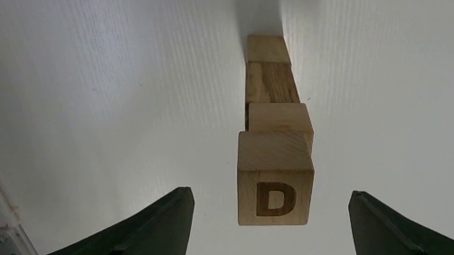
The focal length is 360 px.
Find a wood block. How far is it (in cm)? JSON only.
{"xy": [275, 172], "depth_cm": 13.6}
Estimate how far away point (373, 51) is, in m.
0.297
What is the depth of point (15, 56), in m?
0.280
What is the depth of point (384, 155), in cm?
35.9
